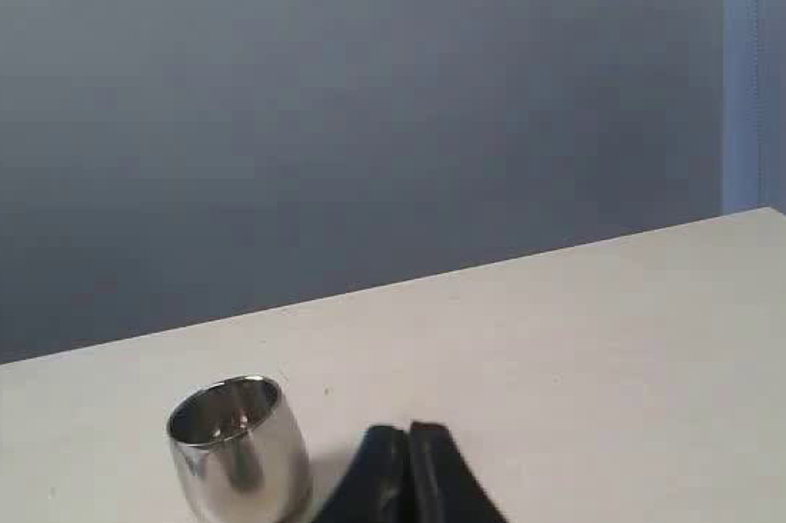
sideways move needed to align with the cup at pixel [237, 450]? Left 9.2cm.
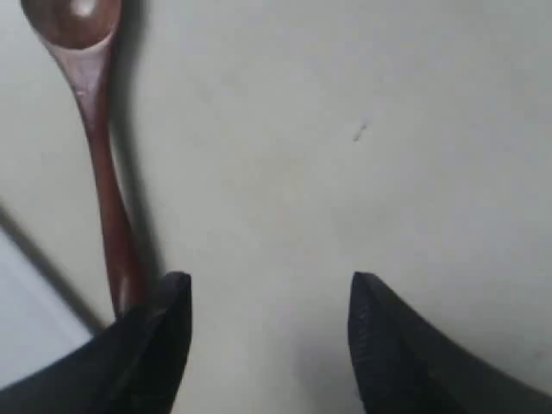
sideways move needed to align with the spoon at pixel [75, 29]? Left 7.3cm.
